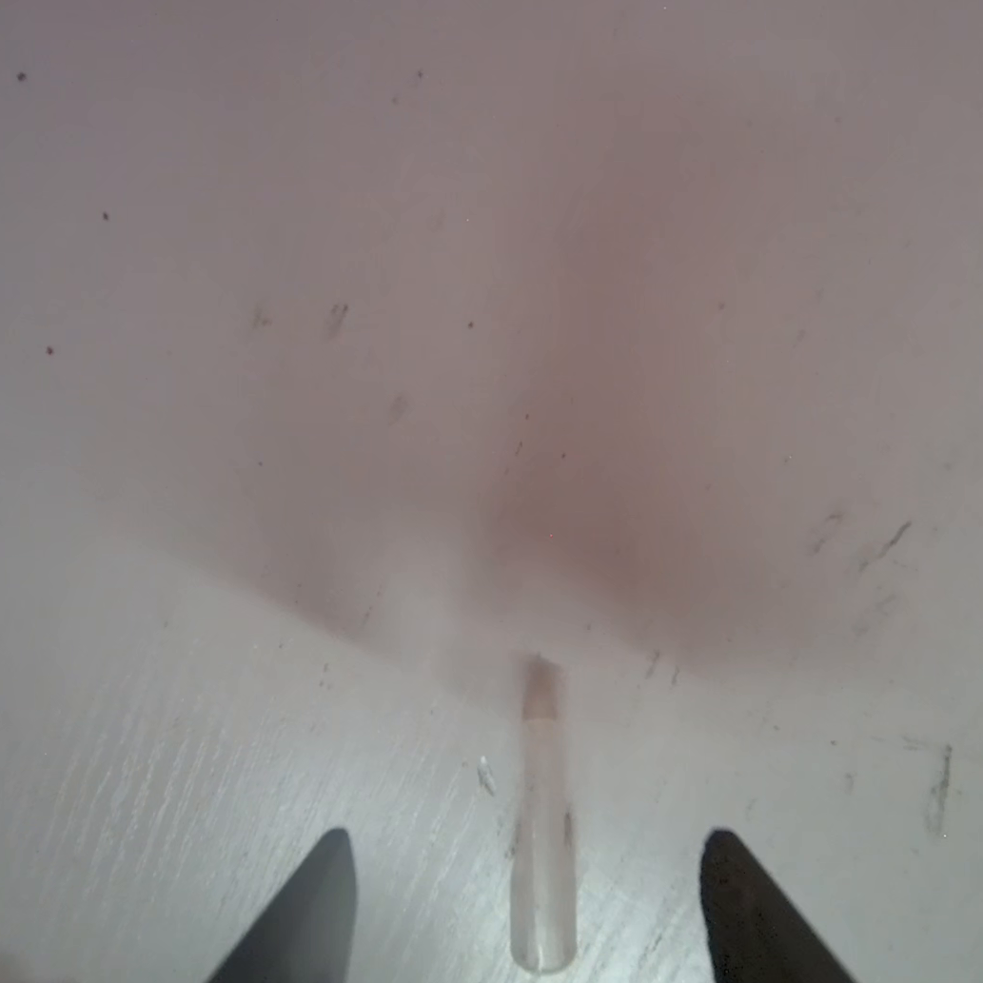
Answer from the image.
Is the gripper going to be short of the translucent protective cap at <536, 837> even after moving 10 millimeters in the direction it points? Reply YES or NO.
YES
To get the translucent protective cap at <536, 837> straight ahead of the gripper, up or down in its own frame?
down
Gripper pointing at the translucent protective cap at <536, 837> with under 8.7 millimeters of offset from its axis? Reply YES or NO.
NO
